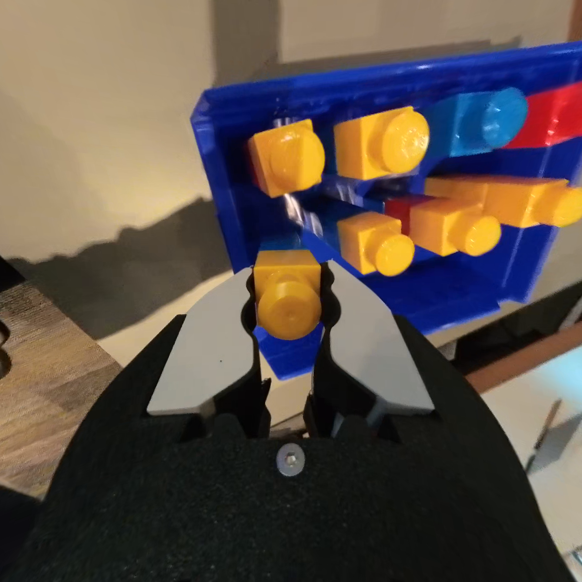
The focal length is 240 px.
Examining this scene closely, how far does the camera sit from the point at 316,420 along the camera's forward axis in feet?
0.303

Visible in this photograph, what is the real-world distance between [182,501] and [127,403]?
0.031 meters

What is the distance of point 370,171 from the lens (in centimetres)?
14.3

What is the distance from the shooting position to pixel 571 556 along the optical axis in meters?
2.228

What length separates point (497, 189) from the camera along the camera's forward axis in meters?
0.203

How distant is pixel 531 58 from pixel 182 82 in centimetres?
24.0

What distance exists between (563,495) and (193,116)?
11.186 ft

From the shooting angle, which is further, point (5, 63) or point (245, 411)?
point (5, 63)

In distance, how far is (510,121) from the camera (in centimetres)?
13.0

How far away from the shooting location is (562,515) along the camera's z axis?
2270 mm

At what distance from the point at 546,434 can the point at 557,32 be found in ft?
2.247

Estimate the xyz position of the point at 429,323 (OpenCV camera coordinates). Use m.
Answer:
(0.142, 0.034, 0.251)

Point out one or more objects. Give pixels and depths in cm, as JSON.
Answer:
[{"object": "yellow block", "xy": [288, 299], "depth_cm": 9.6}]

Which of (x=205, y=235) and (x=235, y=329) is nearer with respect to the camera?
(x=235, y=329)

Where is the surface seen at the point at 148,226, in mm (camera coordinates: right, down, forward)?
(-136, -61, 233)

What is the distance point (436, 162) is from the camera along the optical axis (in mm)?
267

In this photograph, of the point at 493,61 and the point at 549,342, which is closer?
the point at 493,61

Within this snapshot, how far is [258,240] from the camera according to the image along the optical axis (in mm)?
262
